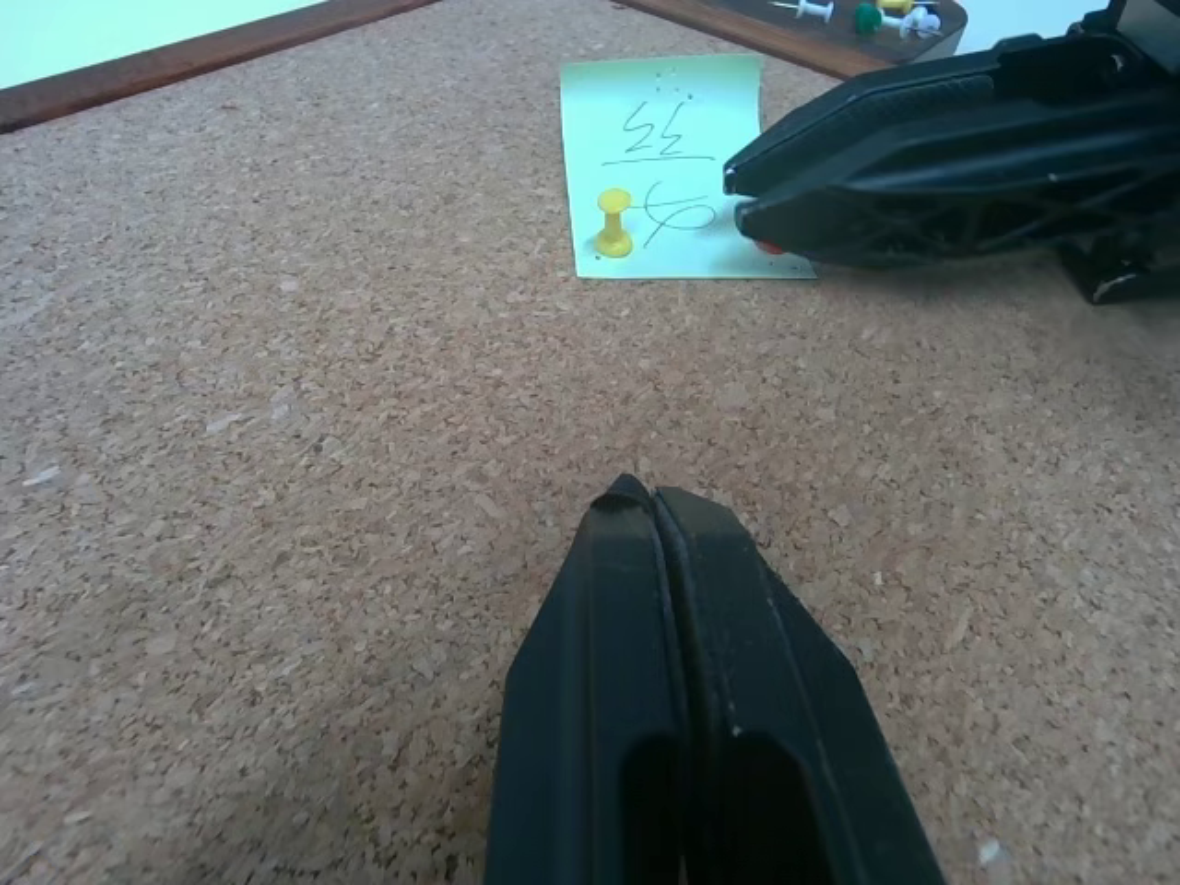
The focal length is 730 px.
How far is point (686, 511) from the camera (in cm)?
9.1
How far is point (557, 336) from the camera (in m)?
0.136
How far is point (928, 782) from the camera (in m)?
0.088
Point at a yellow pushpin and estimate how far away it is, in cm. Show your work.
Location: (613, 240)
Edges: (613, 188), (613, 257)
Size in the image = 257 - 188 = 69 px
Real size: about 1.4 cm
Depth = focal length * real size / size in the image = 730 * 1.4 / 69 = 14.8 cm
